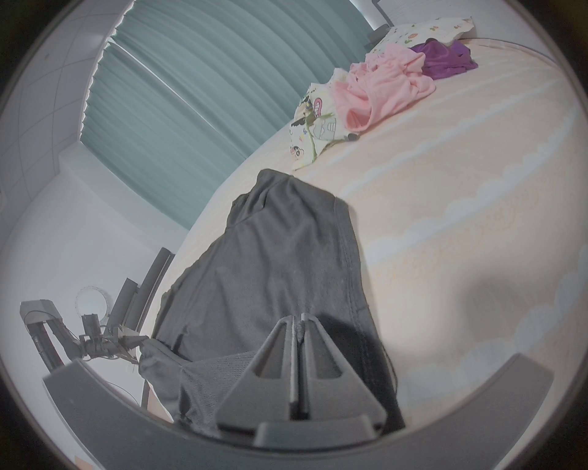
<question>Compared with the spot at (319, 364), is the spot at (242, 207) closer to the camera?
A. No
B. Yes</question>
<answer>A. No</answer>
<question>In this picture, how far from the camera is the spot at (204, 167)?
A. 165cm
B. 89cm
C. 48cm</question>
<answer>A. 165cm</answer>
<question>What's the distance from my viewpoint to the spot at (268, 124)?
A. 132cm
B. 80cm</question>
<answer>A. 132cm</answer>
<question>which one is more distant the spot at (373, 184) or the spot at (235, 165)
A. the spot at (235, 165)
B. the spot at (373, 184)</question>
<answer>A. the spot at (235, 165)</answer>
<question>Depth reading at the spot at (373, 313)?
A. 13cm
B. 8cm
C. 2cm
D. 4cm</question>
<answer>B. 8cm</answer>
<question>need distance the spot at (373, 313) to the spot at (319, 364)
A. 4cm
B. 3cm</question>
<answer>A. 4cm</answer>
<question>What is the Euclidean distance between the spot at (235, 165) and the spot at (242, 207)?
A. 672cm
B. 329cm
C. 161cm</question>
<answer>C. 161cm</answer>
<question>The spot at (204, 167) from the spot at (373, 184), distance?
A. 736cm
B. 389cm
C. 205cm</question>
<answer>C. 205cm</answer>
